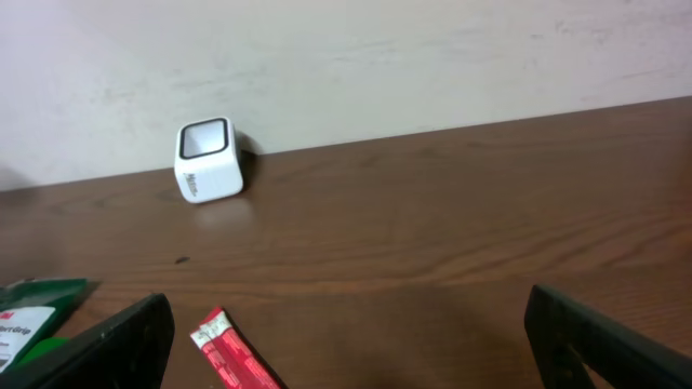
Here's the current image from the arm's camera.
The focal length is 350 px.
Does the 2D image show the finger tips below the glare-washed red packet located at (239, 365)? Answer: no
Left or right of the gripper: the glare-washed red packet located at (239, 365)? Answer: left
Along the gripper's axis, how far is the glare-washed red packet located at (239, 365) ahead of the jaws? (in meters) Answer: 0.111 m
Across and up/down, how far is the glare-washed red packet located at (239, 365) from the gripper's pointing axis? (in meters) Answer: 0.078 m left, 0.155 m down
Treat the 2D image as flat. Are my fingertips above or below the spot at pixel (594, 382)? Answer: above
